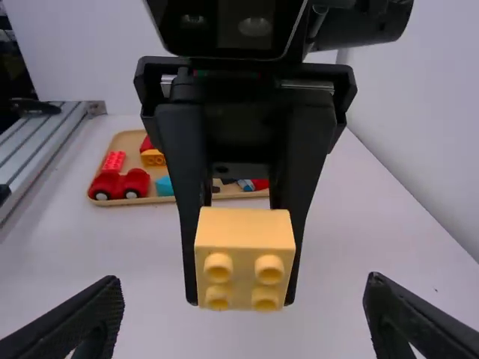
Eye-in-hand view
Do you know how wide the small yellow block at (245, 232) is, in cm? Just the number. 3.1
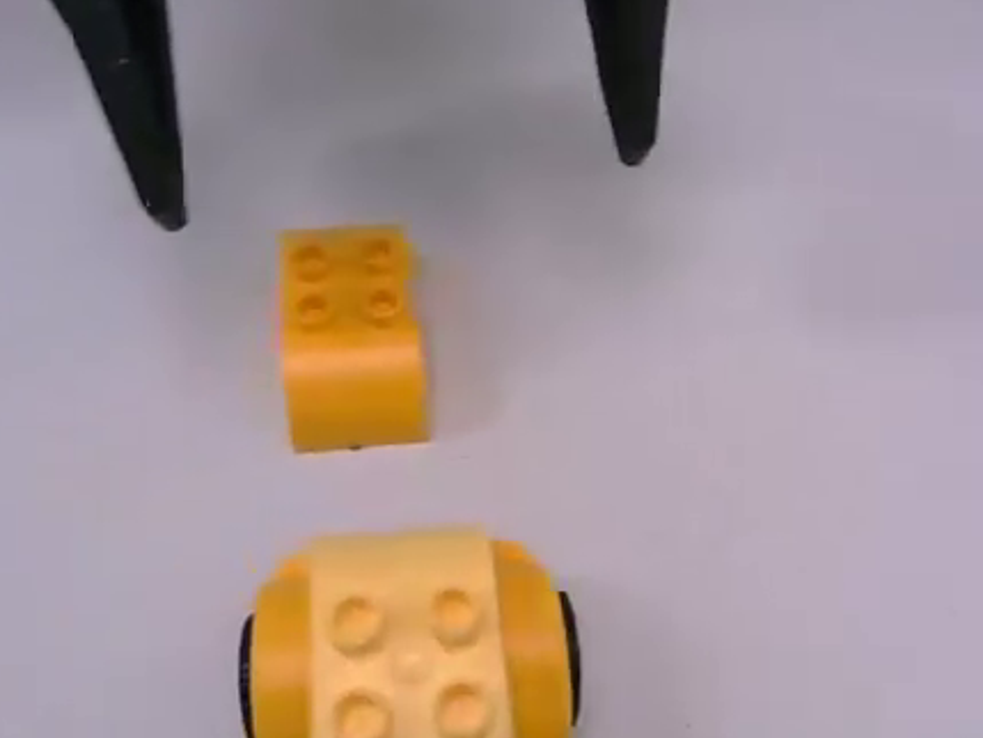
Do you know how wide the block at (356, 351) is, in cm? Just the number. 3.2
